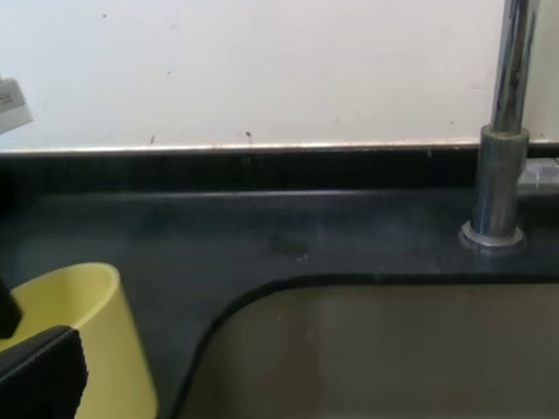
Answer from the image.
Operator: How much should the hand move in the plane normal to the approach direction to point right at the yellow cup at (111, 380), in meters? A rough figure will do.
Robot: Go 0.10 meters left and 0.10 meters down.
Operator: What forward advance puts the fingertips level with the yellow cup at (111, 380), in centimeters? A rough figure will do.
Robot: About 8 centimeters, forward only.
